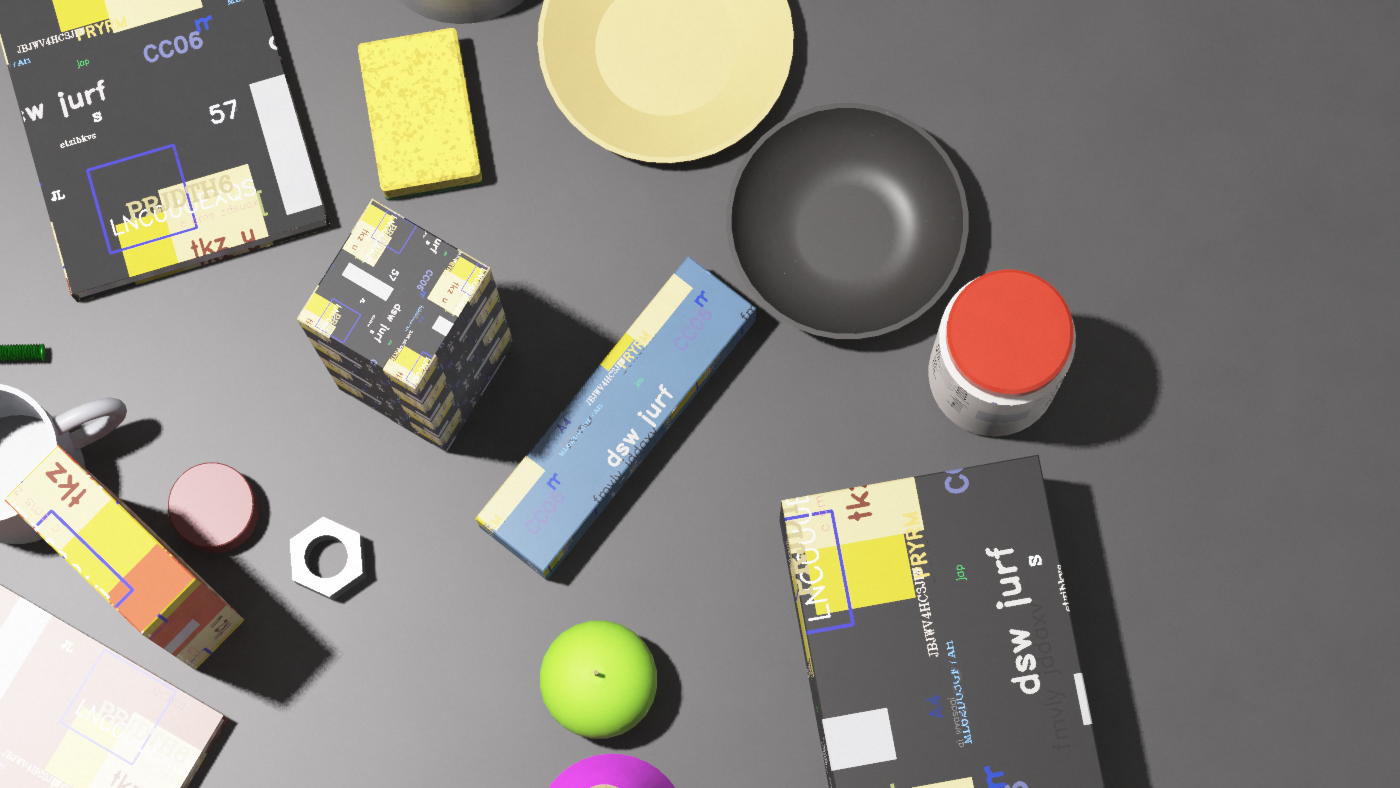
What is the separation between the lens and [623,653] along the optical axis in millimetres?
1884

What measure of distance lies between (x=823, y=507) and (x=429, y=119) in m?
0.32

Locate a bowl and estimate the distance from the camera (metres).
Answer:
(847, 220), 1.978 metres

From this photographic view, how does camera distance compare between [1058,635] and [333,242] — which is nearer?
[1058,635]

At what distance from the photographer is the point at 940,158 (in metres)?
1.96

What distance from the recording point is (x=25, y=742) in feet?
6.27

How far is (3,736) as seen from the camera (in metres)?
1.91

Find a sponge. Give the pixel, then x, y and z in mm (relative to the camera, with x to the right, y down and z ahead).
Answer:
[420, 114], at (-157, -157, 1967)

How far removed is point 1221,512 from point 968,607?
17.7 cm

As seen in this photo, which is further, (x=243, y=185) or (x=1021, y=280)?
(x=243, y=185)

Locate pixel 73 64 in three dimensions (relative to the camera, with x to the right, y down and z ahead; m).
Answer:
(-0.354, -0.186, 1.978)

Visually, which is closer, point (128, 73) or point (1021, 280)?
point (1021, 280)

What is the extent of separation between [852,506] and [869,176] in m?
0.21

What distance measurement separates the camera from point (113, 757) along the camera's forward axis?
6.267ft

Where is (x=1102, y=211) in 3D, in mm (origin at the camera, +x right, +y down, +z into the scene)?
(228, -103, 1982)

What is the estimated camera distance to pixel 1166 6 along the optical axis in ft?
6.57

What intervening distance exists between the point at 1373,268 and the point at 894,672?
1.218 ft

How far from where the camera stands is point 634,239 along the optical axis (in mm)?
1981

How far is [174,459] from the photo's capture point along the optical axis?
1.96 metres
